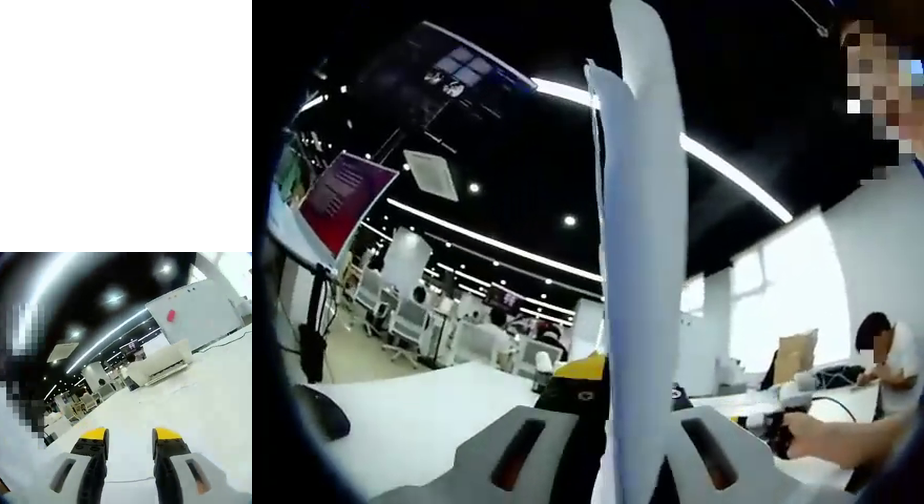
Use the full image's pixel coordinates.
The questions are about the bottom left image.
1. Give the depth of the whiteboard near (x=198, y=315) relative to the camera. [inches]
27.9 inches
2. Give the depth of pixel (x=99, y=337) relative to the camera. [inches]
162.2 inches
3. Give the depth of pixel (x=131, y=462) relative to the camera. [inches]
6.0 inches
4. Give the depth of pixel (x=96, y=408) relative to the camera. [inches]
34.0 inches
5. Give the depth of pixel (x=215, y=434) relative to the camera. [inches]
4.1 inches
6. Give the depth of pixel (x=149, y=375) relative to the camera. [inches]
27.4 inches
